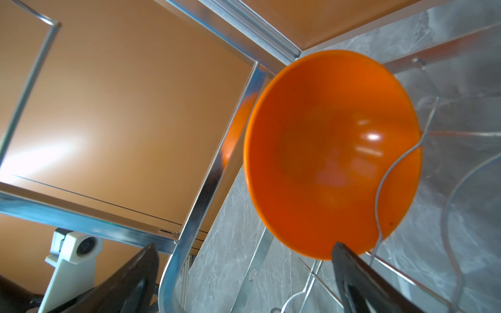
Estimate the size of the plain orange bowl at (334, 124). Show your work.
Actual size ≈ 10.8 cm
Edge pixels: (286, 244), (364, 56)
Size in the image = √((364 - 286)² + (244 - 56)²) = 204 px
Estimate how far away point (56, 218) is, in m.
0.11
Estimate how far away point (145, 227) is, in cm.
13.6
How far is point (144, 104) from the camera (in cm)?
49.1
